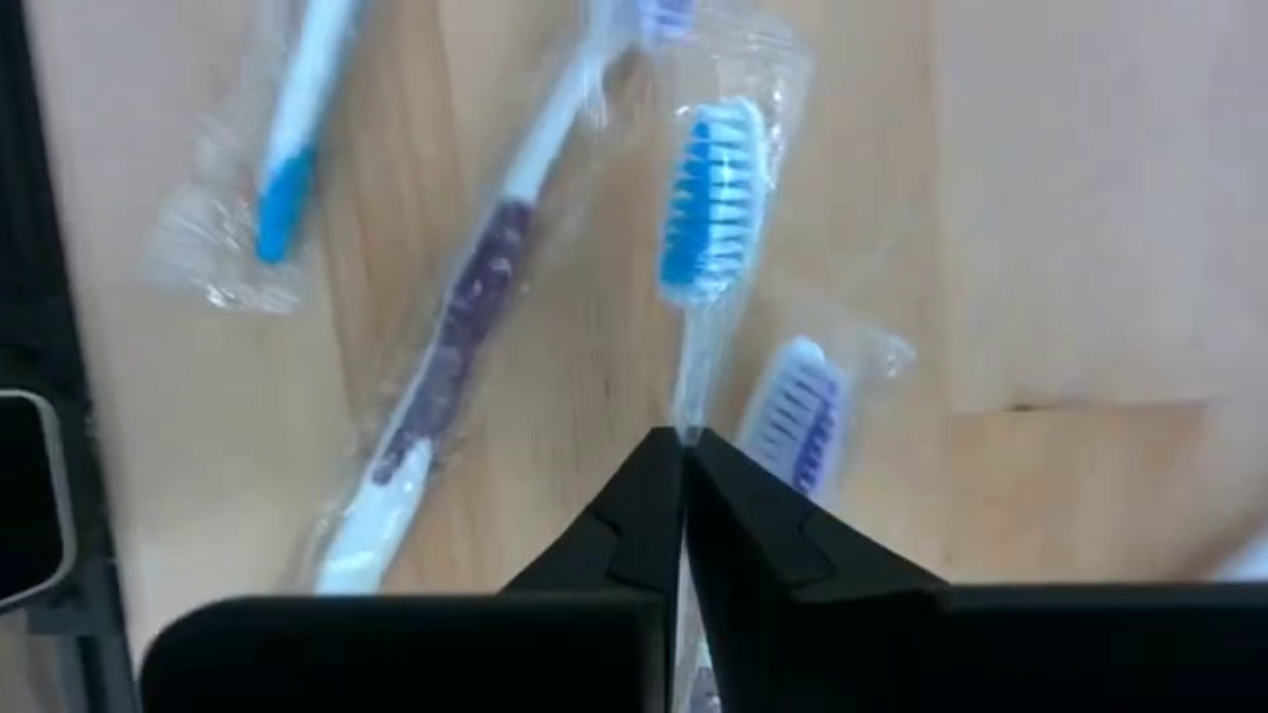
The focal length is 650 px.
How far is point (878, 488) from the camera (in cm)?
11.7
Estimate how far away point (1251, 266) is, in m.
0.104
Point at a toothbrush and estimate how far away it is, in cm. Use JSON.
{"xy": [381, 511], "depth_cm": 13.3}
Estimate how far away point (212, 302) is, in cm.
13.8
